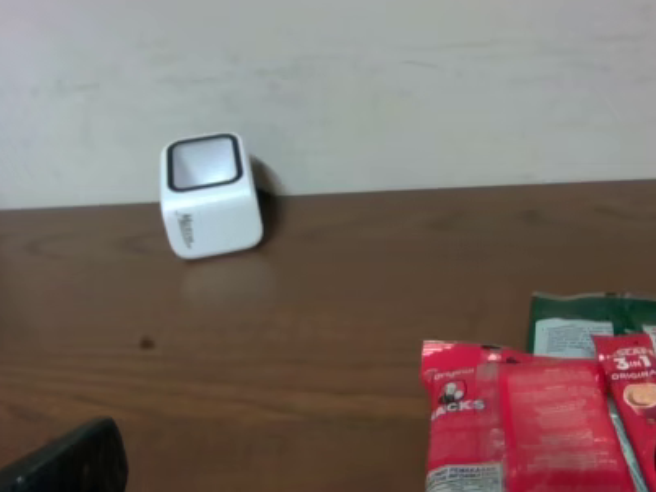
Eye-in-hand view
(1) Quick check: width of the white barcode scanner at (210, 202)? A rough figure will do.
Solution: Roughly 0.09 meters
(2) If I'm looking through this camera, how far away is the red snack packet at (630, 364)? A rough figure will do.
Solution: Roughly 0.28 meters
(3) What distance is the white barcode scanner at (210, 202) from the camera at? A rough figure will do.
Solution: Roughly 0.48 meters
